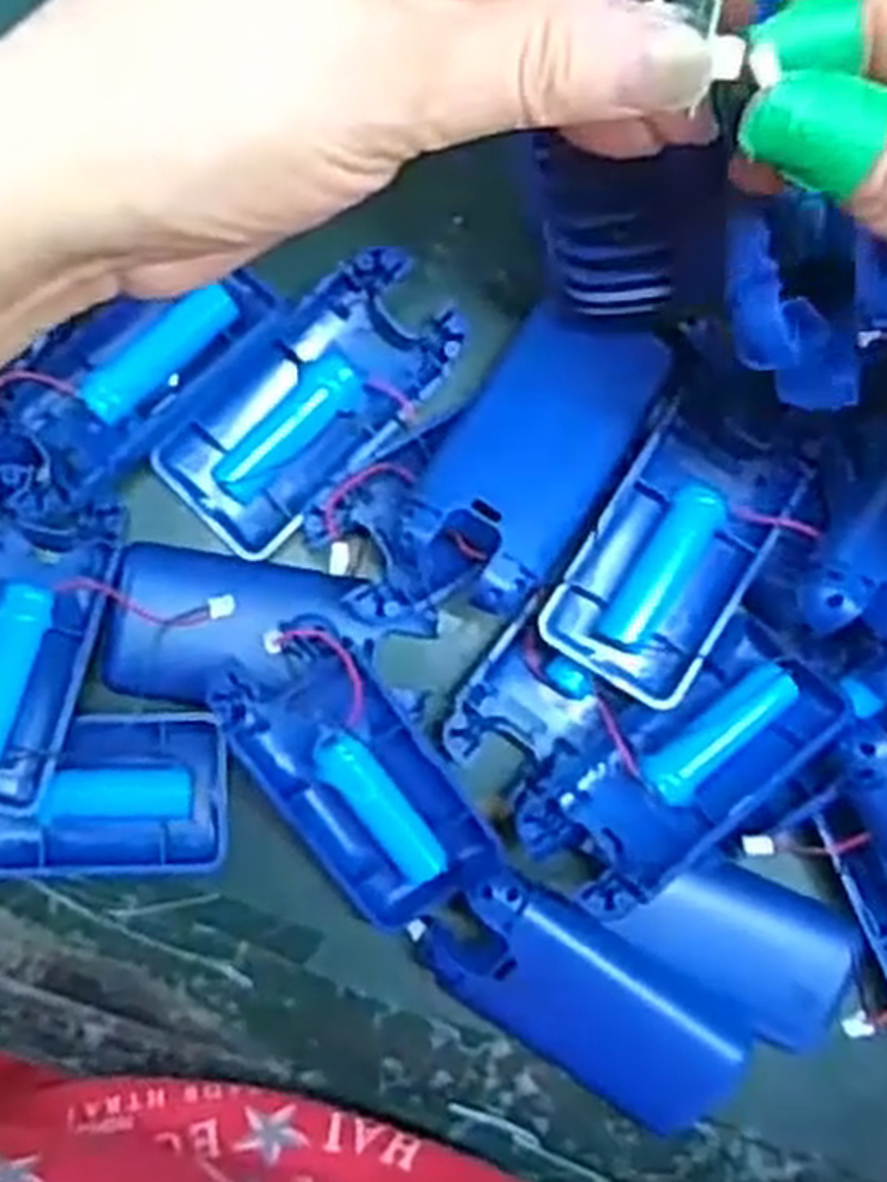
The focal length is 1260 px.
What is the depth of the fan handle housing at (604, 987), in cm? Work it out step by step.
Endpoints: (448, 909), (731, 1098)
Physical size ~ 9.9 cm
Size in the image = sqrt((731 - 448)**2 + (1098 - 909)**2) = 340 px
Depth = focal length * physical size / size in the image = 1260 * 9.9 / 340 = 36.7 cm
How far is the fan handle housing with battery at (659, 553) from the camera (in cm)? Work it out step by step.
Endpoints: (778, 432), (603, 682)
Physical size ~ 8.9 cm
Size in the image = sqrt((778 - 603)**2 + (682 - 432)**2) = 305 px
Depth = focal length * physical size / size in the image = 1260 * 8.9 / 305 = 36.8 cm
